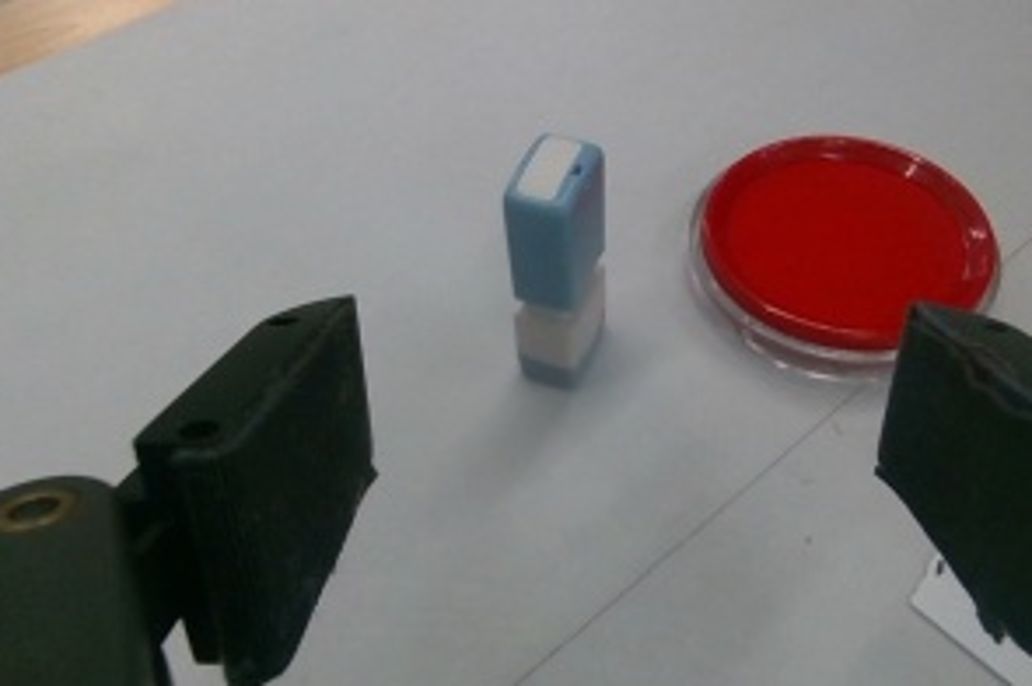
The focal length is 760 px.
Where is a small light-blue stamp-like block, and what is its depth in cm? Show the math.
Position in the image: (554, 194)
Endpoints: (554, 138), (554, 309)
Span in pixels = 309 − 138 = 171 px
True span ≈ 3.5 cm
Depth = focal length × true span / span in pixels = 760 × 3.5 / 171 = 15.6 cm
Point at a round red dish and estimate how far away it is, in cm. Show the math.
Position in the image: (841, 232)
Endpoints: (697, 248), (995, 248)
Span in pixels = 995 − 697 = 298 px
True span ≈ 7.6 cm
Depth = focal length × true span / span in pixels = 760 × 7.6 / 298 = 19.4 cm
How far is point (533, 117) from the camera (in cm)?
25.2
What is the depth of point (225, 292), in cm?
21.5
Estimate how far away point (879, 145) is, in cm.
21.4
